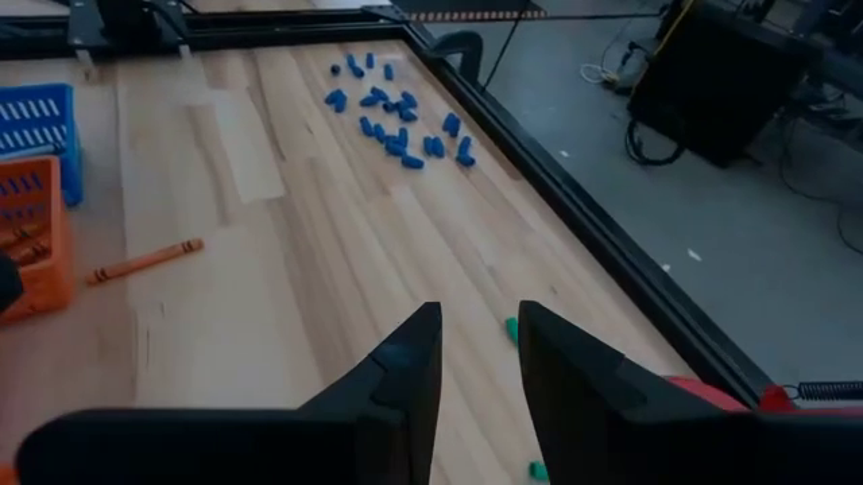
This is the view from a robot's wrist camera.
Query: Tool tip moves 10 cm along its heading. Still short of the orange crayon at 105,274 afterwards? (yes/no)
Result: Yes
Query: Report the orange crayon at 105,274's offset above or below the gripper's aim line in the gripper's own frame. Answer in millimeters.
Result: The gripper should go 79 mm down.
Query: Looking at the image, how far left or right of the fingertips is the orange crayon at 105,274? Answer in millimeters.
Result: 259 mm to the left or so.
